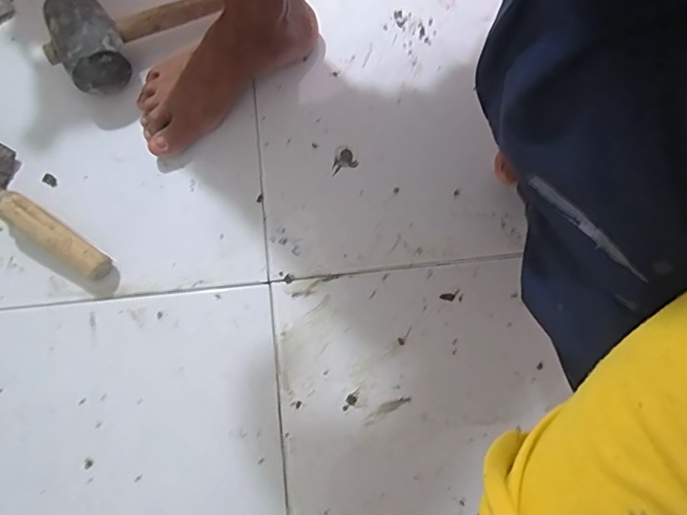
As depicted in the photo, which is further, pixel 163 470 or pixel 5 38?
pixel 5 38

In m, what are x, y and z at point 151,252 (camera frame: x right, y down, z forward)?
(-0.212, -0.006, 0.531)

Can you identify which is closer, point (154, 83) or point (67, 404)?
point (67, 404)

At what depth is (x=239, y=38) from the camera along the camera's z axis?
1.682ft

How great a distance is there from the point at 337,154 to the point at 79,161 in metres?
0.301

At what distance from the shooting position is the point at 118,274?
52.2 centimetres

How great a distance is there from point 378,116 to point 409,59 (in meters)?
0.091

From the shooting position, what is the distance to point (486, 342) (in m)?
0.529

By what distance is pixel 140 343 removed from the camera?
1.655ft

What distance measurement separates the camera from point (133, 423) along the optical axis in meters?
0.485

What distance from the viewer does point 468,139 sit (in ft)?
1.936

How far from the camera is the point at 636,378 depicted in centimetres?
23.4

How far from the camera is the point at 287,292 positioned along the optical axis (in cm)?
52.8

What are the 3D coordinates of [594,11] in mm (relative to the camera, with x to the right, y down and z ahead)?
(123, -121, 241)

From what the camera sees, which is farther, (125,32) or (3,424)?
(125,32)

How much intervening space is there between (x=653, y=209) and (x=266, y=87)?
1.484 feet

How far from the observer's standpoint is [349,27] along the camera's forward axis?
61.9 centimetres

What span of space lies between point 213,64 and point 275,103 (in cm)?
8.9

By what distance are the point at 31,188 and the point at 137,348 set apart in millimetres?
223

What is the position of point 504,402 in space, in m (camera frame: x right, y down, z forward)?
(0.166, 0.150, 0.511)

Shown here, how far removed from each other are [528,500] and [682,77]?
0.762ft
